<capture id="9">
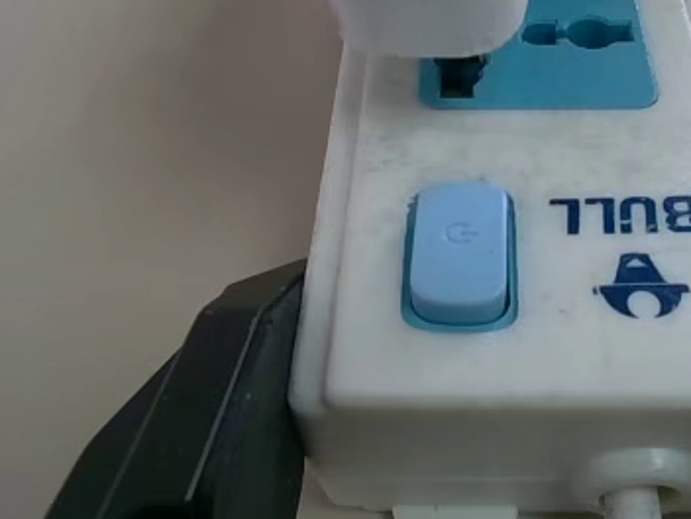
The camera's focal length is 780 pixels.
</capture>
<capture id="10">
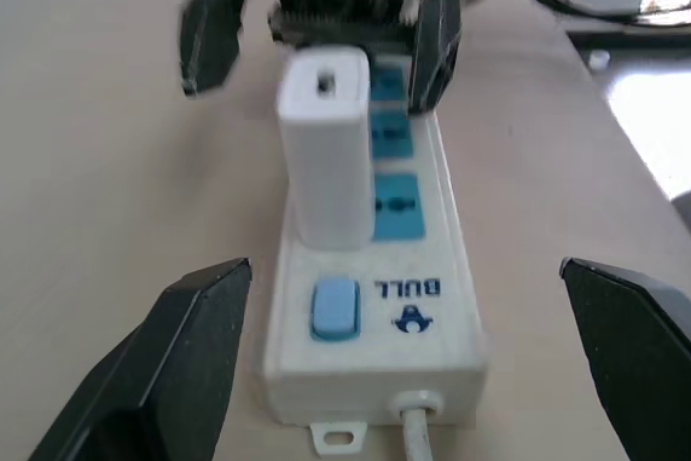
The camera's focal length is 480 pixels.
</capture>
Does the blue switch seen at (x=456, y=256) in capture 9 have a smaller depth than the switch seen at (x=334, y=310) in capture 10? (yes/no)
yes
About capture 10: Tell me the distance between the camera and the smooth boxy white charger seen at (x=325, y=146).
around 12.0 centimetres
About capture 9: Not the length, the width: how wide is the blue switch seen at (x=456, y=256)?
around 1.2 centimetres
